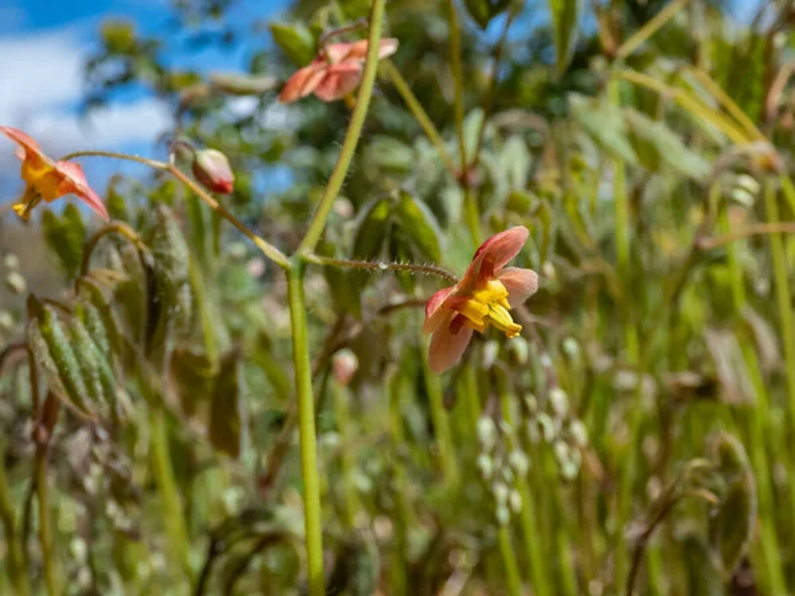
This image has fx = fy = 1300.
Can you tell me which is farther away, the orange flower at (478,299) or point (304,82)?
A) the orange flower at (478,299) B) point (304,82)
B
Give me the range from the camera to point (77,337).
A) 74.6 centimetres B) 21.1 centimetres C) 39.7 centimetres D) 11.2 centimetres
B
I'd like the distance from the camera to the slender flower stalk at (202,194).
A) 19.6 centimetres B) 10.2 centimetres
A
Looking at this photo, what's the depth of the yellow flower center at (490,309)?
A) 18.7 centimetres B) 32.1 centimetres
A
